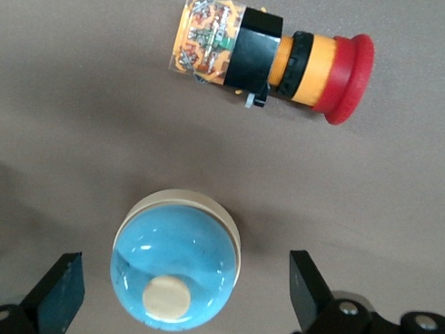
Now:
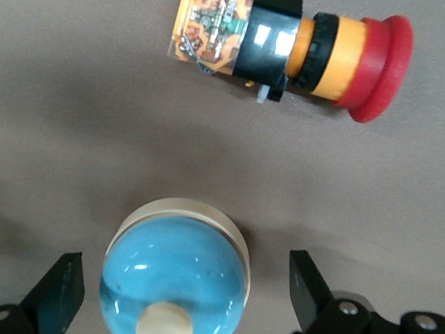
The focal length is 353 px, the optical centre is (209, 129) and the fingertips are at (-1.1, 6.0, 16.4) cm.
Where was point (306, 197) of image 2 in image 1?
[289, 188]
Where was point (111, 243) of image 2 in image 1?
[120, 228]
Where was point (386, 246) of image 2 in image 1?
[360, 231]
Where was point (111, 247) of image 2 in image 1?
[120, 231]
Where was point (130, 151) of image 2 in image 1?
[136, 148]
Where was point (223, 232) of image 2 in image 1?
[217, 218]
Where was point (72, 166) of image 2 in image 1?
[85, 161]
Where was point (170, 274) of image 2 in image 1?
[171, 253]
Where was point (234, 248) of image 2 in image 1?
[227, 232]
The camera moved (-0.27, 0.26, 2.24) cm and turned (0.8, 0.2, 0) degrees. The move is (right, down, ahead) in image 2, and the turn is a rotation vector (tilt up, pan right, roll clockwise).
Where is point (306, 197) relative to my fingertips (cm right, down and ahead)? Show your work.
Match in image 1: (289, 188)
Lens distortion: small
Corrected for the turn = (289, 188) rotated by (-0.8, -0.2, 0) degrees = (288, 193)
Disparity in x = 288 - 306 = -18 px
Pixels from centre = 288 - 209 = 79 px
Depth = (focal length * move right - pixels from centre * move ahead) / disparity = (353 * (-0.27) - 79 * 2.24) / (-18) = (-95.31 - 176.96) / (-18) = -272.27 / (-18) = 15.1 cm
Right of the camera = (x - centre x) * depth / focal length = (306 - 209) * 15.1 / 353 = 4.1 cm
Down from the camera = (y - centre y) * depth / focal length = (197 - 129) * 15.1 / 353 = 2.9 cm
Offset = (right, down, depth) - fingertips = (4.1, 2.9, 15.1) - (-1.1, 6.0, 16.4) = (5.2, -3.1, -1.3) cm
Is that point where the fingertips would close? no
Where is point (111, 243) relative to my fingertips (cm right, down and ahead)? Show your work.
Match in image 1: (120, 228)
Lens distortion: small
Corrected for the turn = (120, 228) rotated by (-0.8, -0.2, 0) degrees = (118, 233)
Disparity in y = 233 - 243 = -10 px
Pixels from centre = 233 - 129 = 104 px
Depth = (focal length * move down - pixels from centre * move ahead) / disparity = (353 * 0.26 - 104 * 2.24) / (-10) = (91.78 - 232.96) / (-10) = -141.18 / (-10) = 14.1 cm
Right of the camera = (x - centre x) * depth / focal length = (111 - 209) * 14.1 / 353 = -3.9 cm
Down from the camera = (y - centre y) * depth / focal length = (243 - 129) * 14.1 / 353 = 4.6 cm
Offset = (right, down, depth) - fingertips = (-3.9, 4.6, 14.1) - (-1.1, 6.0, 16.4) = (-2.8, -1.4, -2.3) cm
Is that point where the fingertips would close? maybe
